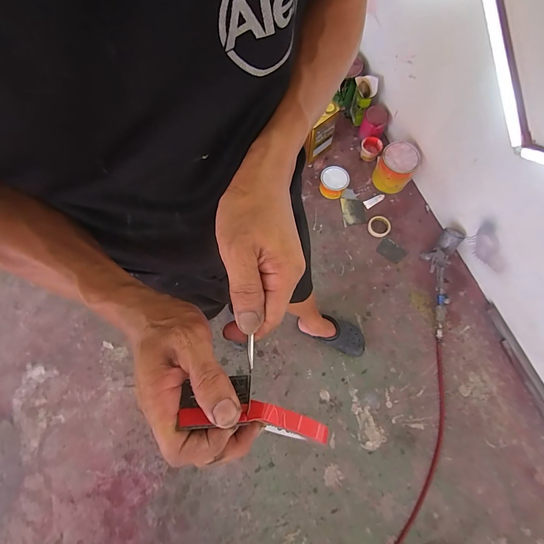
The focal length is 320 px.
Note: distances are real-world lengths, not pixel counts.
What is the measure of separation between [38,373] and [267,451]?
3.058 feet

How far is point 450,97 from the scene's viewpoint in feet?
3.656

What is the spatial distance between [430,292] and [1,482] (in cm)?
175.7

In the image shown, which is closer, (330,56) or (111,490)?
(330,56)

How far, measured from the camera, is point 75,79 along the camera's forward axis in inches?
6.92

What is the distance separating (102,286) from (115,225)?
6.0cm

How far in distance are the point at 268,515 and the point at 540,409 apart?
3.451 ft

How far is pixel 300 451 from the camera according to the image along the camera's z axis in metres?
1.164

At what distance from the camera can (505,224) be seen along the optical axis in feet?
3.550

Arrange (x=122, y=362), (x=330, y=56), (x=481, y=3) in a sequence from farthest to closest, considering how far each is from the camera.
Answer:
(x=122, y=362) → (x=481, y=3) → (x=330, y=56)

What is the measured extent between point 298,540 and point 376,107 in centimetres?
176.8

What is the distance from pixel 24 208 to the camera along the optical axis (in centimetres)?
30.8

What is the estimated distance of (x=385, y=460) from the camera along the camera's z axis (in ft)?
3.863

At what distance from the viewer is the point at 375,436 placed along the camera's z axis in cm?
119.7

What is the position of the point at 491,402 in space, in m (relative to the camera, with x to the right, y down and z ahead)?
(0.820, 0.478, 1.224)

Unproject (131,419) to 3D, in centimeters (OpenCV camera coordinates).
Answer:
(-51.8, 53.6, 122.6)

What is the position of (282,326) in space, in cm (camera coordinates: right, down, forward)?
(4.5, 21.6, 132.0)

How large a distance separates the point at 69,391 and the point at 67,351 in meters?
0.149

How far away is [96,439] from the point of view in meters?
1.214

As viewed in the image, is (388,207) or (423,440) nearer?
(423,440)

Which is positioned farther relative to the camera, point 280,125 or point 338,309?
point 338,309

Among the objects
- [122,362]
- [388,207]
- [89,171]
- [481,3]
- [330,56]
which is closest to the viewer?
[89,171]

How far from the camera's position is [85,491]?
3.886ft
